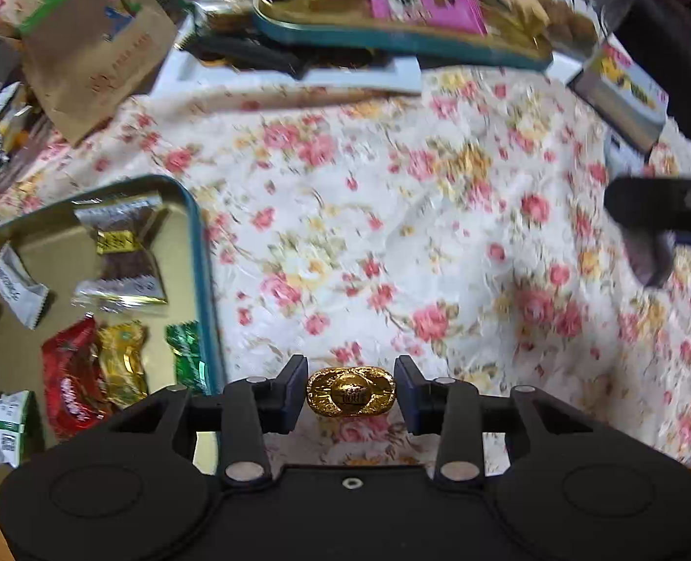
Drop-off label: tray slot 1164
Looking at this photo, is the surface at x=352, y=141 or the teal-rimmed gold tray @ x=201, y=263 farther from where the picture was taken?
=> The surface at x=352, y=141
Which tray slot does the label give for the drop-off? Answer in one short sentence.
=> The label gives tray slot 1164.
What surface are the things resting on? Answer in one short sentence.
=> They are on a surface covered with a white cloth printed with pink and yellow flowers.
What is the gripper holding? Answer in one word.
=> Candy
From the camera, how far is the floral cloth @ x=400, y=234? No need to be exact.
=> ~9 inches
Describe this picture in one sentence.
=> A black gripper holds a shiny gold-wrapped item above a floral cloth, with a tray of wrapped sweets on the left and more packets and trays at the back.
